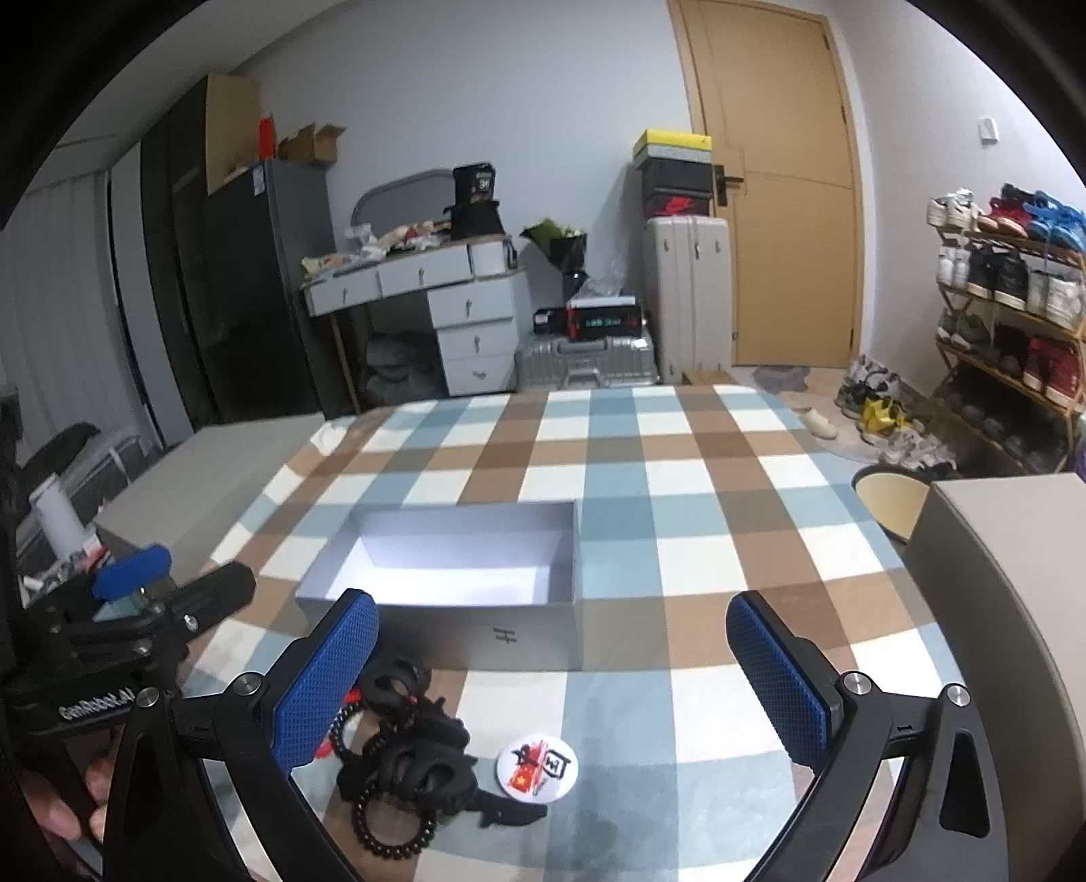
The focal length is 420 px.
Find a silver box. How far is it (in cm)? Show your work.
Position in the image: (548, 362)
Opposite edges: (516, 364), (655, 357)
Apparent size = sqrt((655 - 516)**2 + (364 - 357)**2) = 139 px
Real size ~ 45.5 cm
Depth = focal length * real size / apparent size = 420 * 45.5 / 139 = 137.5 cm
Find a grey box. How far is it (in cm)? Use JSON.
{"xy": [469, 586], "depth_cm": 30.7}
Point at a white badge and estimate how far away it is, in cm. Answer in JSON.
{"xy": [537, 767], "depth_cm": 17.7}
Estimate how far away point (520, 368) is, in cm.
136.6
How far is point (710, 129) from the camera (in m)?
1.334
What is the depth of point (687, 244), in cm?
124.4
